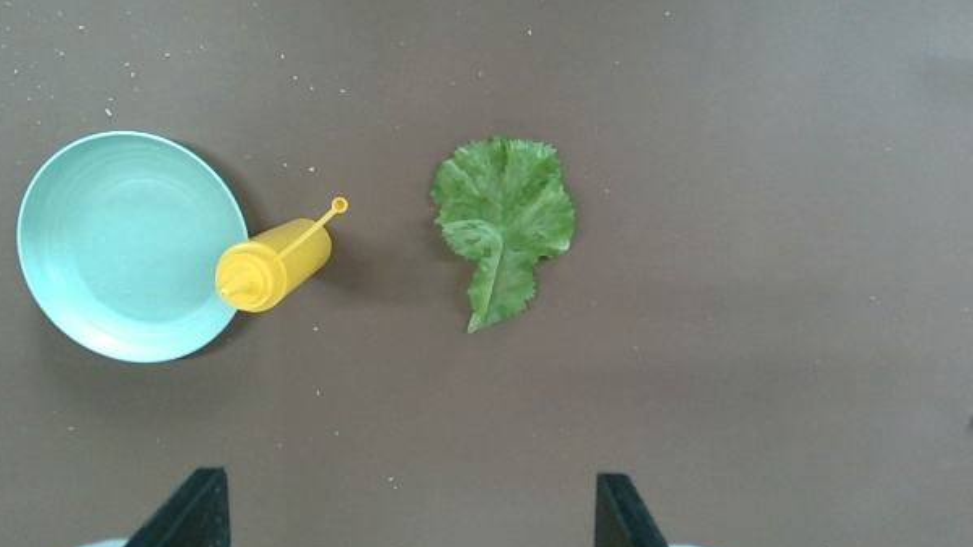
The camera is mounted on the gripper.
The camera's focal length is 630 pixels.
The move that takes the tool tip to the lettuce leaf, in its own frame, is 5.2cm right, 6.4cm up and 37.5cm forward.
The remaining forward travel before the fingers are even with the yellow plastic squeeze bottle is 23.9cm.
To line the gripper up with the yellow plastic squeeze bottle, it should move 11.1cm left and 2.7cm up.
